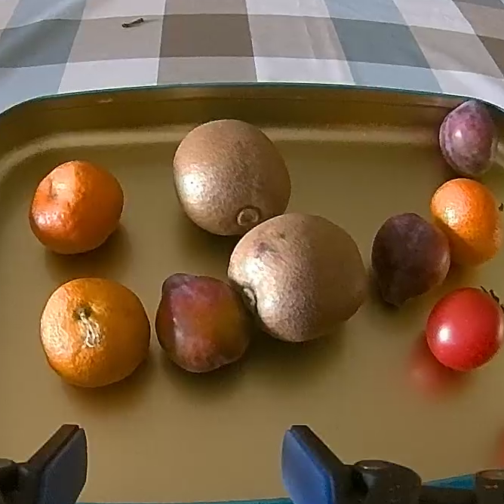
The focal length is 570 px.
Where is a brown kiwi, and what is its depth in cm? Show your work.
Position in the image: (229, 173)
Edges: (180, 201), (276, 149)
Size in pixels = √((276 - 180)² + (201 - 149)²) = 109 px
Physical size ≈ 4.9 cm
Depth = focal length × physical size / size in pixels = 570 × 4.9 / 109 = 25.6 cm
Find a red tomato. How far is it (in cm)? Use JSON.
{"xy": [465, 330], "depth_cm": 20.9}
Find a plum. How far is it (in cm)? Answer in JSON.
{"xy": [468, 133], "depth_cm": 26.8}
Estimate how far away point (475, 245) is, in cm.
23.1
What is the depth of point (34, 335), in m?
0.24
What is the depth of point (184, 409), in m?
0.22
